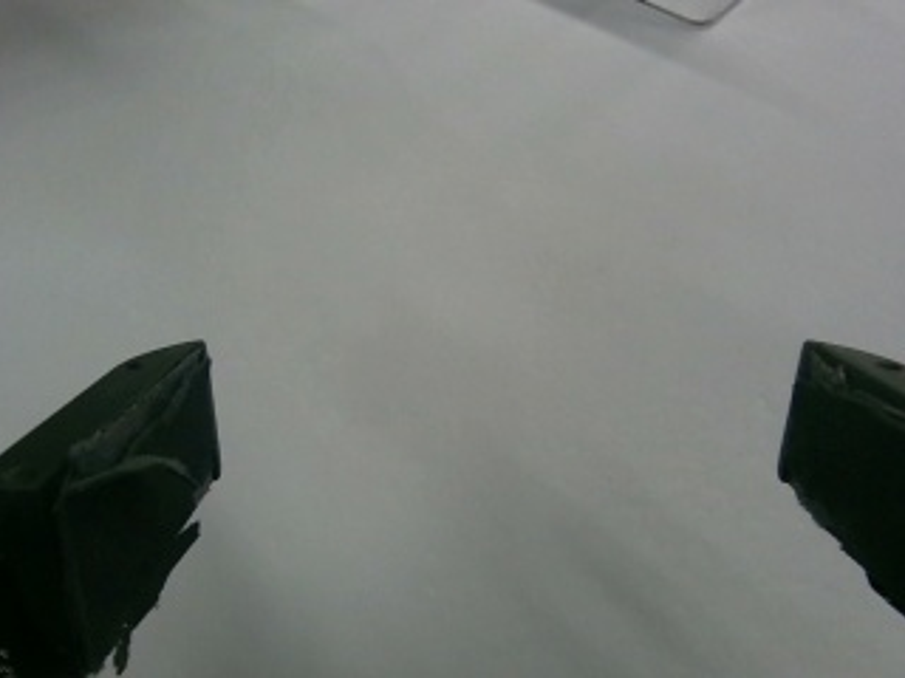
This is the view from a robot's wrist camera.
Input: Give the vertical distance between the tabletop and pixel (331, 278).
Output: 0.0 cm
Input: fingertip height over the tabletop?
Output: 6.8 cm
